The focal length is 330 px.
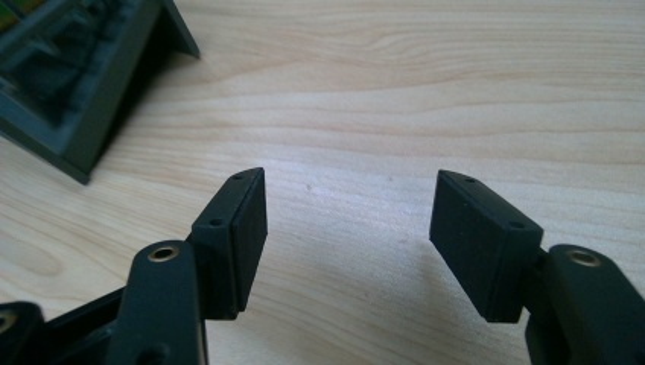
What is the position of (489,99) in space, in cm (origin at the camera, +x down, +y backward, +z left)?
(-3.7, -14.6, -7.4)

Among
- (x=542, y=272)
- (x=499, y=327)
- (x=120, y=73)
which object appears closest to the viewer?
(x=542, y=272)

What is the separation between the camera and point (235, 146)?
155 mm

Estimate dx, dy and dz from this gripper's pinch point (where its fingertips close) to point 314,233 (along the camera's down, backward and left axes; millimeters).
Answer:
(13, -16, 12)

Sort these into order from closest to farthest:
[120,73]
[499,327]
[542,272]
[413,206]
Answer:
[542,272]
[499,327]
[413,206]
[120,73]

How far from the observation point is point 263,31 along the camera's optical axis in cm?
19.3

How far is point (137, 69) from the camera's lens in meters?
0.194

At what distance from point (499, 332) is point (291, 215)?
83mm

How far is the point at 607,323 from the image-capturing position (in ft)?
0.166

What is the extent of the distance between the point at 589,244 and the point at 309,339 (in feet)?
0.332

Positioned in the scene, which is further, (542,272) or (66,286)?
(66,286)

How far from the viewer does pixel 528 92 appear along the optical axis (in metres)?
0.145

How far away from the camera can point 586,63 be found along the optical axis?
0.483ft

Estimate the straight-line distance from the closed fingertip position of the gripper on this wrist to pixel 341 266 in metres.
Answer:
0.026

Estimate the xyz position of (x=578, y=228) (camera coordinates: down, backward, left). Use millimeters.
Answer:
(16, -115, -90)

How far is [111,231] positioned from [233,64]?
10.4 cm

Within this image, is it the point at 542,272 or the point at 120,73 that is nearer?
the point at 542,272

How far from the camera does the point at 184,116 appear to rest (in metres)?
0.169

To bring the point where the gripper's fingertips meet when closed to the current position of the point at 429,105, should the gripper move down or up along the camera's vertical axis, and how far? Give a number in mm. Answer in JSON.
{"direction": "up", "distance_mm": 41}

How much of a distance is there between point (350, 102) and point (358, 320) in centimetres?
9.6

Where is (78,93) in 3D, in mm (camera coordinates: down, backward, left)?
(-41, -151, 112)

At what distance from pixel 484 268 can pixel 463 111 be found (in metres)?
0.090

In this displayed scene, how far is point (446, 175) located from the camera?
0.094 meters

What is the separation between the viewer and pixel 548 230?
0.117 meters

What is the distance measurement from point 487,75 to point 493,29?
3.2cm

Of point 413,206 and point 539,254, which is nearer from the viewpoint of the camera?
point 539,254

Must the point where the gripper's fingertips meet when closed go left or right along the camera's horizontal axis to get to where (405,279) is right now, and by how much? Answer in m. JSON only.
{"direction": "right", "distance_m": 0.020}
